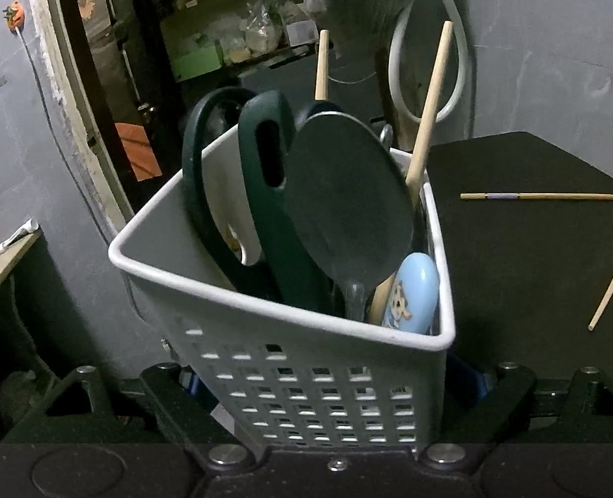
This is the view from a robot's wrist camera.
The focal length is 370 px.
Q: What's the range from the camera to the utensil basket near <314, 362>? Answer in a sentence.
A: Relative to the camera, the utensil basket near <314, 362> sits at a depth of 8.7 cm.
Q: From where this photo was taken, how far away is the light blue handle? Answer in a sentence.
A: Seen from the camera, the light blue handle lies at a depth of 9.7 cm.
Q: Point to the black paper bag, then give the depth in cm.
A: I'd need a view that shows the black paper bag, and this one doesn't.
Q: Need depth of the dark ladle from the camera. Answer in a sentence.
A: The camera sees the dark ladle at a depth of 10.5 cm.
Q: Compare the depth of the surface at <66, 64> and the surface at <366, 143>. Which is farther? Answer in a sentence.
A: In this photo, of the surface at <66, 64> and the surface at <366, 143>, the more distant one is the surface at <66, 64>.
